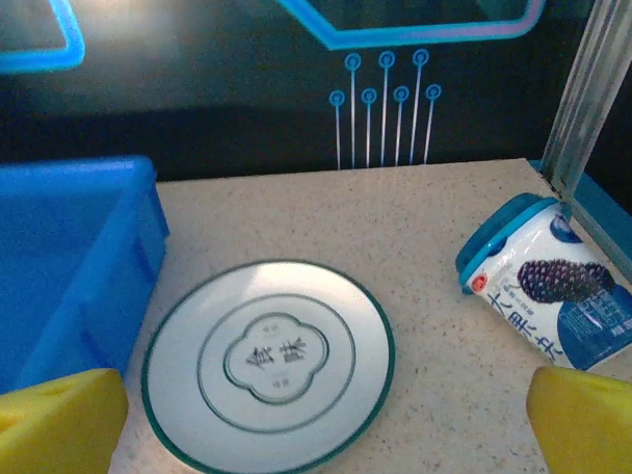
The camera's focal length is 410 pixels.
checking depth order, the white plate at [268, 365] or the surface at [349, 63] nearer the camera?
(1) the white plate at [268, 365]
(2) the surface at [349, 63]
1
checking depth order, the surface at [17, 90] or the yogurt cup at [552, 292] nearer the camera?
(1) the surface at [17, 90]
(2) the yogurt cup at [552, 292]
2
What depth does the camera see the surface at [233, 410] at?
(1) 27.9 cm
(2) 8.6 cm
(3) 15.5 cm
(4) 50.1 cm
1
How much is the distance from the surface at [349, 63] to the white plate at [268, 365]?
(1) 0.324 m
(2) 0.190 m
1
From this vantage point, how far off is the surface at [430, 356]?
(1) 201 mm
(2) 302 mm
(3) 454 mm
2
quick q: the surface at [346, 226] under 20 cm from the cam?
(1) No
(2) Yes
1
